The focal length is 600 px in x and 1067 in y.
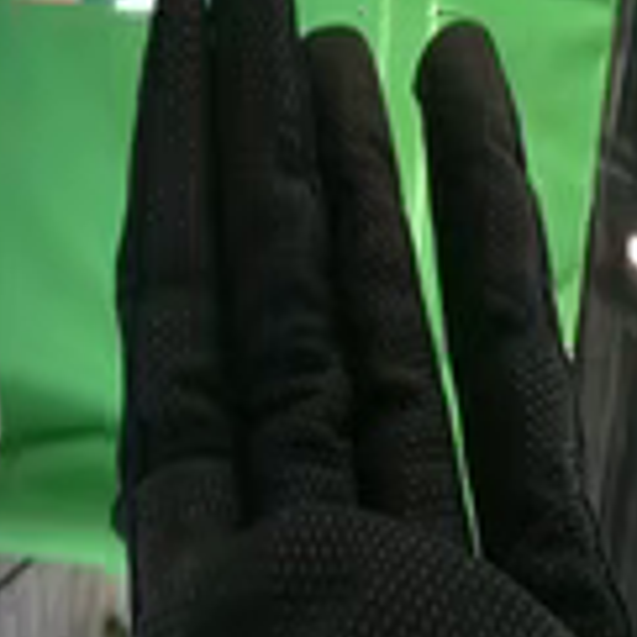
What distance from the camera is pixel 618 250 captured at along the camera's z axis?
103.50 inches

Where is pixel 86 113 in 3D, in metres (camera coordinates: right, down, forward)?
(-0.499, -0.252, 1.314)

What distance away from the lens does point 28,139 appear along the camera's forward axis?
4.319 ft

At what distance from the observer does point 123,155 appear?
1335mm

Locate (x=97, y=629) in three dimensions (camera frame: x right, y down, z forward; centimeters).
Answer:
(-108.8, 86.2, 307.4)

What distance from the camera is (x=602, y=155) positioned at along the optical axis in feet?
9.10

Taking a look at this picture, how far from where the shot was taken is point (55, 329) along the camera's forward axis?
4.593ft

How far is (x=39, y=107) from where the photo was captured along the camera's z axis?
4.285ft

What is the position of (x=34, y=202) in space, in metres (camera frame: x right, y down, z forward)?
(-0.621, -0.145, 1.346)

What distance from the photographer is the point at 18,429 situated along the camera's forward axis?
147.3cm

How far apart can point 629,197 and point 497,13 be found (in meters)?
1.60

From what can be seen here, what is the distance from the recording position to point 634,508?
2.48 meters

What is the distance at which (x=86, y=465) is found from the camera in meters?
1.48
